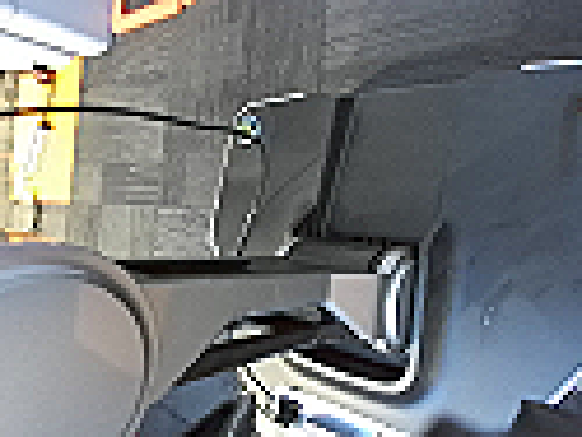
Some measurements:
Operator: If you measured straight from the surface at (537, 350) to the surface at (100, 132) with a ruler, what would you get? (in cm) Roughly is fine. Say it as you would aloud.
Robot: one hundred sixty-one centimetres
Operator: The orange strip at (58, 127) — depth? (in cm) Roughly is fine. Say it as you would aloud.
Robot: one hundred seventy-three centimetres
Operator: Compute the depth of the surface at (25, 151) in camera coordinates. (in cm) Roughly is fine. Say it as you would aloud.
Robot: one hundred eighty-eight centimetres
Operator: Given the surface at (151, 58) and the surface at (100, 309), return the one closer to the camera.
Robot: the surface at (100, 309)
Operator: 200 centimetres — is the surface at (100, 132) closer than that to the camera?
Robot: yes
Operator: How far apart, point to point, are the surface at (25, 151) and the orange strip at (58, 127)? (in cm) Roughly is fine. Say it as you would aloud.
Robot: twenty-eight centimetres
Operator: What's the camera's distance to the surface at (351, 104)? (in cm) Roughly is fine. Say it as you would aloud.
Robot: sixty-seven centimetres
